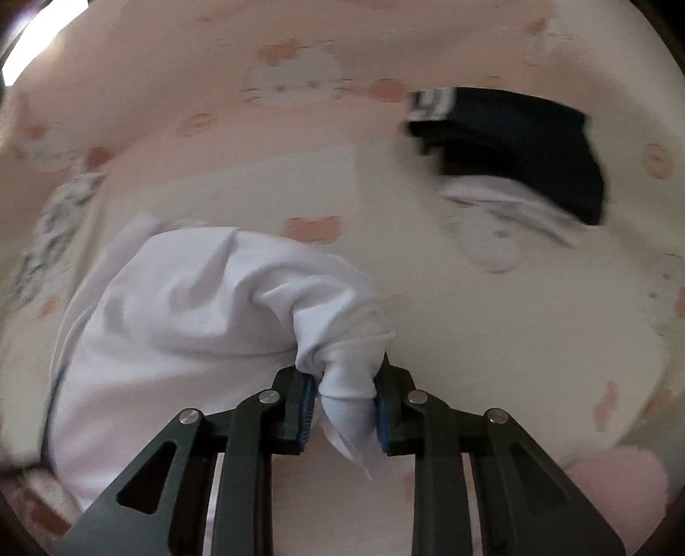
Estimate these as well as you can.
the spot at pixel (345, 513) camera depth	5.4 inches
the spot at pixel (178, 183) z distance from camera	12.7 inches
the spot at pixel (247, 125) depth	15.7 inches
